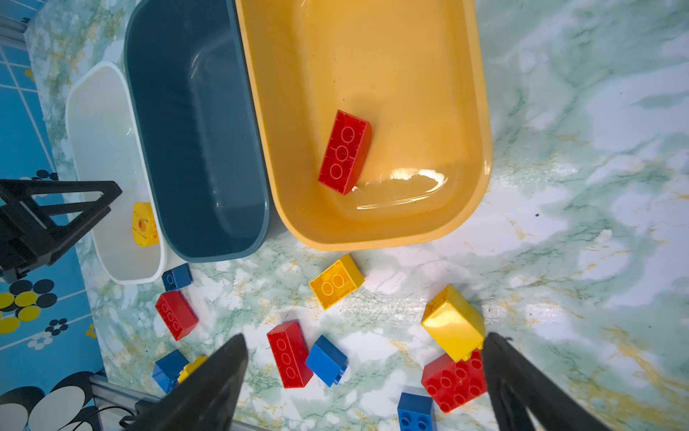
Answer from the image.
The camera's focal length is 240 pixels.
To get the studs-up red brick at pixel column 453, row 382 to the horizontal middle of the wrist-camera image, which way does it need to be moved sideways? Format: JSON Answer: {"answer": "left"}
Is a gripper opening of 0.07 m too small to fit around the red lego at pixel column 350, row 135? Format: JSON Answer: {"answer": false}
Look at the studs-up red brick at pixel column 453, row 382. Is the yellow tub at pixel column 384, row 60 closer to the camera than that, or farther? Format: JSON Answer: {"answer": "farther"}
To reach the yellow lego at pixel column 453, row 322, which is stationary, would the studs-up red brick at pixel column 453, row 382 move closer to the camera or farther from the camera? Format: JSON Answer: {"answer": "farther"}
